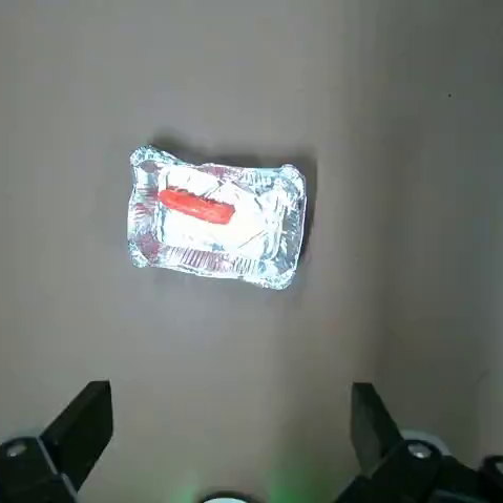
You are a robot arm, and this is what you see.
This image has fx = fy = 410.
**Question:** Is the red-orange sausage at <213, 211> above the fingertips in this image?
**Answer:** Yes.

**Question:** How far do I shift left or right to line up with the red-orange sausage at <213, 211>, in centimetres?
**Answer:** Approximately 5.4 centimetres to the left.

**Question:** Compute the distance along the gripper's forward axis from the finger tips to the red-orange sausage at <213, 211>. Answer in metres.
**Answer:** Something like 0.389 metres.

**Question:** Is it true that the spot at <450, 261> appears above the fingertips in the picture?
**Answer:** Yes.

